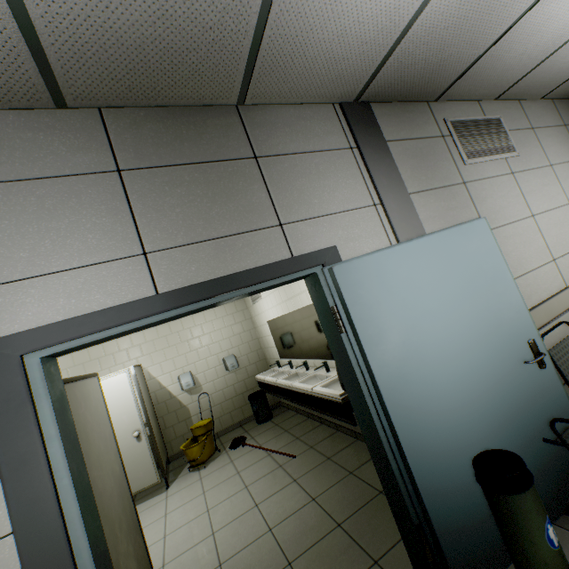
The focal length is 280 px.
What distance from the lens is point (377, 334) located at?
5.78 ft

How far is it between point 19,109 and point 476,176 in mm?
3420

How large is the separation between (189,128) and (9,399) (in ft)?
5.39

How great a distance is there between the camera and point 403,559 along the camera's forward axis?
198 cm

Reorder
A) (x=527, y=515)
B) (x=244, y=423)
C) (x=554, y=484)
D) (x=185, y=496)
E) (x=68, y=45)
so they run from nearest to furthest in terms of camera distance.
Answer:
(x=68, y=45), (x=527, y=515), (x=554, y=484), (x=185, y=496), (x=244, y=423)

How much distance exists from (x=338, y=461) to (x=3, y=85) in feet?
13.8

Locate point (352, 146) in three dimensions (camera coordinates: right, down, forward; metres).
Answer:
(0.53, -1.08, 2.22)

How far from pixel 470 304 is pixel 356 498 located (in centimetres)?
213

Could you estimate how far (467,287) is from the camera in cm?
204

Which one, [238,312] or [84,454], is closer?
[84,454]

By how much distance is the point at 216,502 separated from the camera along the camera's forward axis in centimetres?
353

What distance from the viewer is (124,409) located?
4.38 metres

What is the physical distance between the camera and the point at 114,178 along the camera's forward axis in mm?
1530

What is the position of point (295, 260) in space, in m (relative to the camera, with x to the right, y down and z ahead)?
(0.07, -0.15, 1.78)

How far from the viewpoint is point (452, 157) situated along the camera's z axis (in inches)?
104

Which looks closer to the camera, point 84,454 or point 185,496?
point 84,454

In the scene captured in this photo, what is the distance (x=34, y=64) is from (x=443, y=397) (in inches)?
109

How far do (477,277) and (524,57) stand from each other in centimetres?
217

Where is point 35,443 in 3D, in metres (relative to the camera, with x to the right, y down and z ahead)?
(-1.01, 0.64, 1.16)

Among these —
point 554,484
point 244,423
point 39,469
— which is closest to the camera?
point 39,469

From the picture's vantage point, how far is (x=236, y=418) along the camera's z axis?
20.1ft

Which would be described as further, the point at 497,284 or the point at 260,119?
the point at 497,284

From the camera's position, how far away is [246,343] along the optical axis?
6570mm
